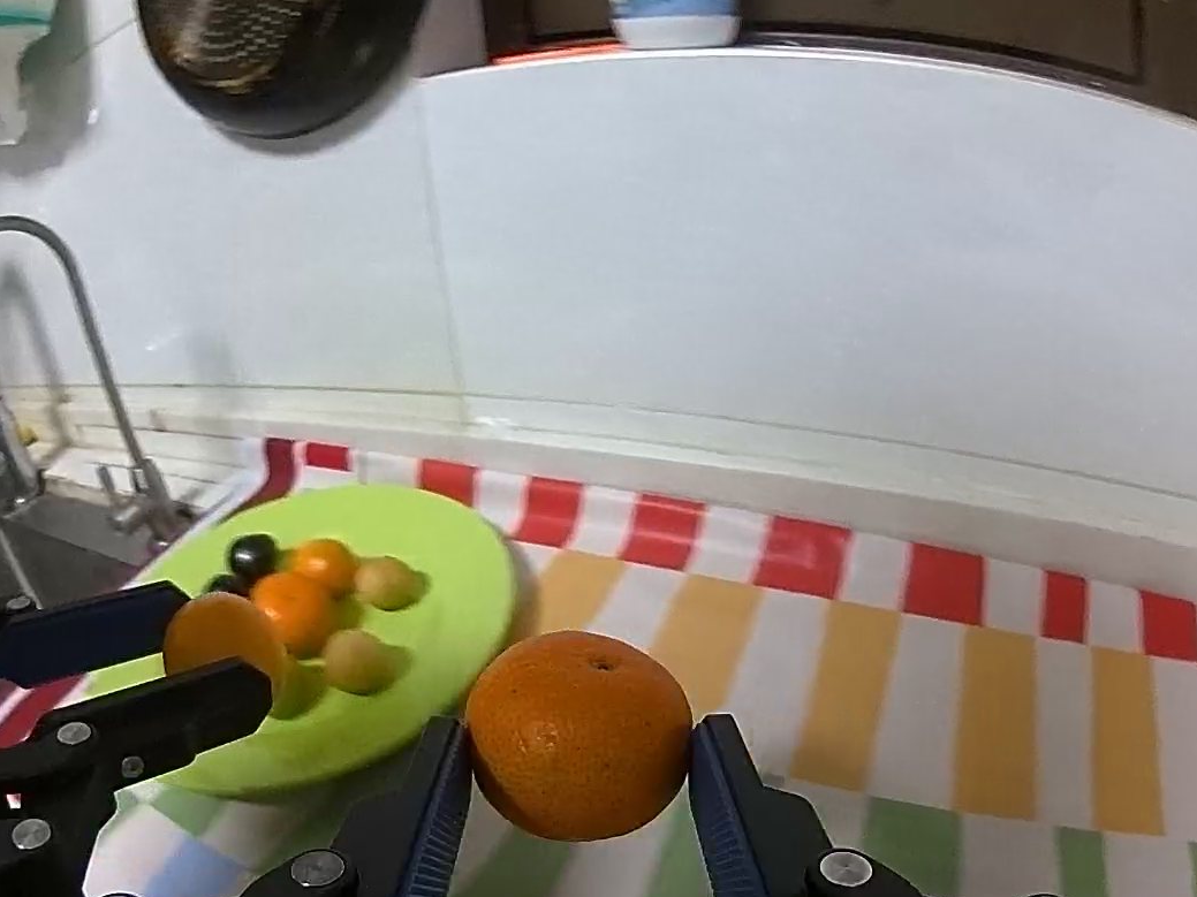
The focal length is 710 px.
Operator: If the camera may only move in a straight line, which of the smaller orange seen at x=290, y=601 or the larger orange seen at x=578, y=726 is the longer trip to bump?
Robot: The smaller orange.
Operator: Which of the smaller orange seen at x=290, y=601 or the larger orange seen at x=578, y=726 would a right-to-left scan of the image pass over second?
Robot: The smaller orange.
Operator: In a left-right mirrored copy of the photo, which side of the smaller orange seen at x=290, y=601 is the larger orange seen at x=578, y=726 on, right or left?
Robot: Left.
